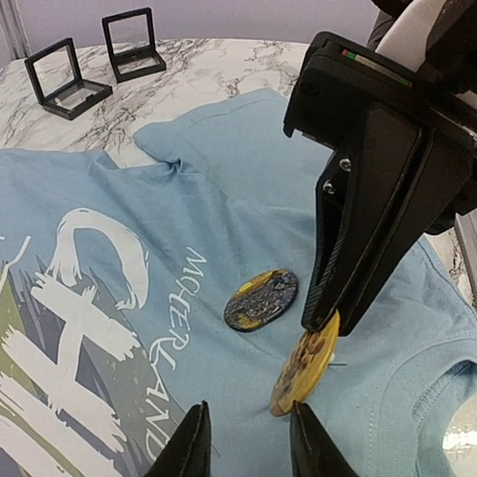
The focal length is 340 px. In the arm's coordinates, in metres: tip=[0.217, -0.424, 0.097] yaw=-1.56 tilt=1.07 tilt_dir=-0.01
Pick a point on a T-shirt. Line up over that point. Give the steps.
T-shirt: pixel (80, 275)
Going straight down, the gripper lands at: (247, 437)
Error right in the picture ≈ -0.114 m
Error up in the picture ≈ 0.099 m
Picture right, in the arm's axes = (cos(yaw), sin(yaw)) = (cos(-1.56), sin(-1.56)) = (0.011, -1.000)
Picture up, in the arm's axes = (-sin(yaw), cos(yaw)) = (1.000, 0.011)
Move = error right × picture right + error up × picture up = -0.114 × (0.011, -1.000) + 0.099 × (1.000, 0.011) = (0.098, 0.115) m
Target = tip + move = (0.217, -0.424) + (0.098, 0.115) = (0.315, -0.309) m
Length of the move = √(0.098² + 0.115²) = 0.151 m
Lined up before the move (within 0.02 m)? 0.151 ≥ 0.02, so no
